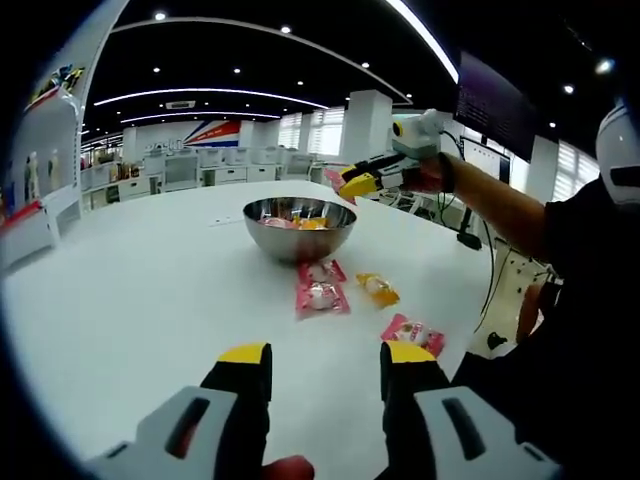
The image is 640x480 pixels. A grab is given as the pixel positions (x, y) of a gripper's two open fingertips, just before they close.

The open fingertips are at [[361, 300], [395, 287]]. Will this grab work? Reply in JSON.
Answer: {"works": true}

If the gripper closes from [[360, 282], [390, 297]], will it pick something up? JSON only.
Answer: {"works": false, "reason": "too_narrow"}

